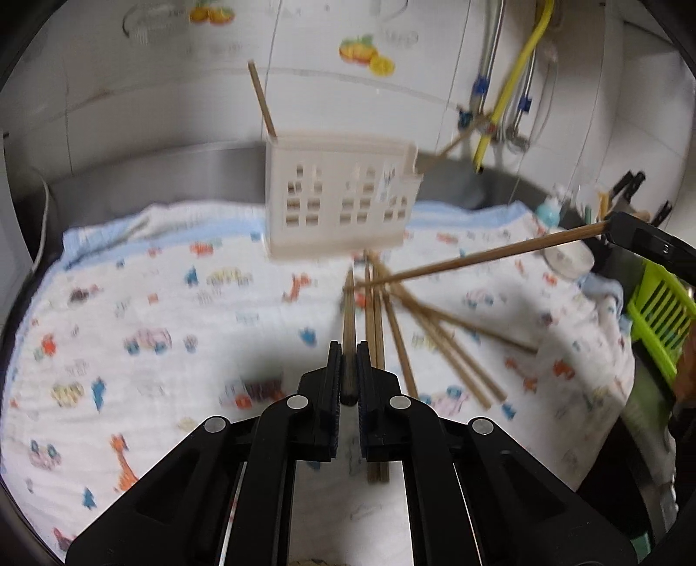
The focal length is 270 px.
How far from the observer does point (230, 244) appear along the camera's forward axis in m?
0.318

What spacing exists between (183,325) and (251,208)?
0.212 meters

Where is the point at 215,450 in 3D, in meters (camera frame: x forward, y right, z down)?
(0.054, -0.036, 0.044)

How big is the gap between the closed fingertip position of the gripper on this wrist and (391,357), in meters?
0.114

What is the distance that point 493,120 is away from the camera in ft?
1.445

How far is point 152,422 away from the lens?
0.457ft

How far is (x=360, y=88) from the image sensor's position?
1.118 ft

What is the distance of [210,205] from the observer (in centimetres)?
33.1

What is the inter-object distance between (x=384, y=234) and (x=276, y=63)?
0.293 m

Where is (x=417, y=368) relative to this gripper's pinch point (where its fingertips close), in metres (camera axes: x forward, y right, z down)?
(0.097, 0.061, 0.044)

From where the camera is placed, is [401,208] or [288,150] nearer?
[288,150]

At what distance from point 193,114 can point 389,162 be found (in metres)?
0.280

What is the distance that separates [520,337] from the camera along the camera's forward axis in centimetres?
27.8

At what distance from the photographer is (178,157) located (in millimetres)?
279

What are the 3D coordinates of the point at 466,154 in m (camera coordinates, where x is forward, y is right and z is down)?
(0.502, 0.253, -0.279)

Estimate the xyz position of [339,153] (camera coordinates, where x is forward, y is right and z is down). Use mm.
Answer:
(247, -11, -128)

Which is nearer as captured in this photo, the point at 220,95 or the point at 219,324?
the point at 219,324

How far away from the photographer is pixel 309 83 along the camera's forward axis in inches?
12.22

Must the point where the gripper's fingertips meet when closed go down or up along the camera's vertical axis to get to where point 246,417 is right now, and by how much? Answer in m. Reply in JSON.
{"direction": "down", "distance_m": 0.064}

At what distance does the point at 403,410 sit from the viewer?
0.243ft

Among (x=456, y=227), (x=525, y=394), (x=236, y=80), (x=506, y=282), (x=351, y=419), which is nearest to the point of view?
(x=351, y=419)

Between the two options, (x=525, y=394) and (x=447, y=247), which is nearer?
(x=525, y=394)

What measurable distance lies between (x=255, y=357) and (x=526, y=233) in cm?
58.9

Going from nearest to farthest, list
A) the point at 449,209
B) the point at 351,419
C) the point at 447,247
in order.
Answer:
the point at 351,419 → the point at 447,247 → the point at 449,209

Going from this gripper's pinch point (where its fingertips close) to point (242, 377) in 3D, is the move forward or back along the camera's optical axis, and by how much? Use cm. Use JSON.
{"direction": "forward", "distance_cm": 6.1}

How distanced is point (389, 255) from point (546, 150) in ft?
1.856

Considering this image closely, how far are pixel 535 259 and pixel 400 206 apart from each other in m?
0.331
